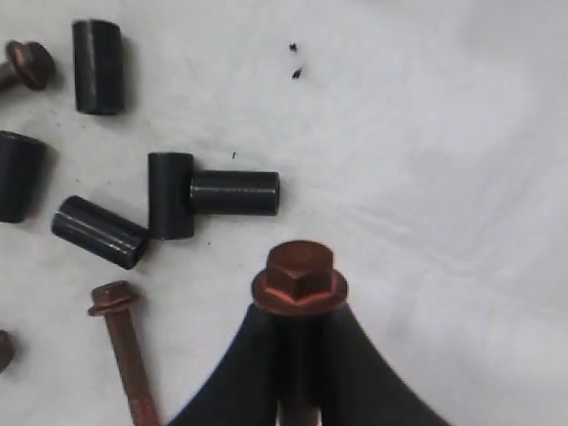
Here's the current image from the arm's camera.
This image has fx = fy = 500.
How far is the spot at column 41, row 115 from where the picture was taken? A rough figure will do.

210 mm

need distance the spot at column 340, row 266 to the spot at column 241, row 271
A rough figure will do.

42 mm

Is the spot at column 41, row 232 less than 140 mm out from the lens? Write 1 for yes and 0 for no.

0

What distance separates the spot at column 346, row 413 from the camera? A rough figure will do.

75 mm

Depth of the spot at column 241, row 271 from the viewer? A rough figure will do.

215 mm

